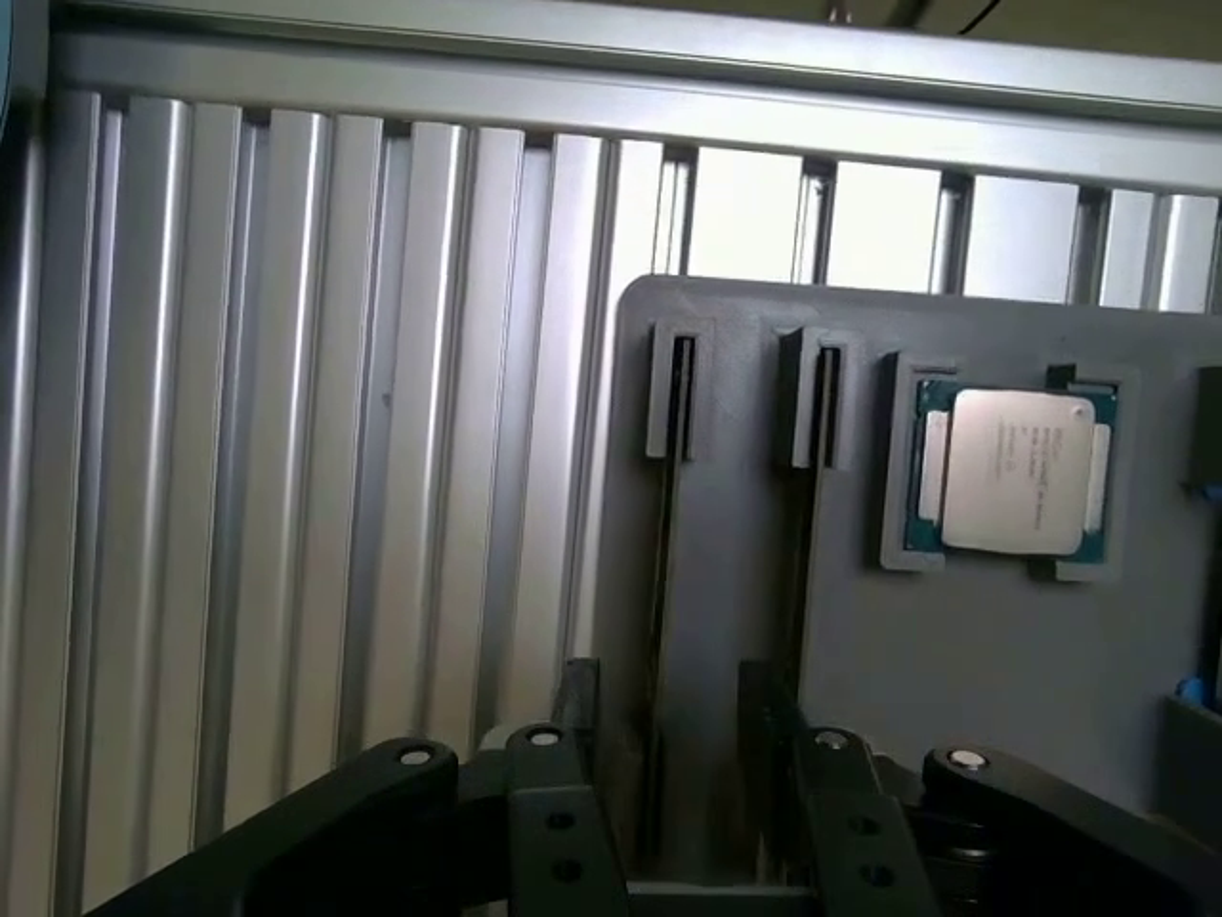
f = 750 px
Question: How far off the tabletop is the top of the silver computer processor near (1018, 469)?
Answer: 2 centimetres

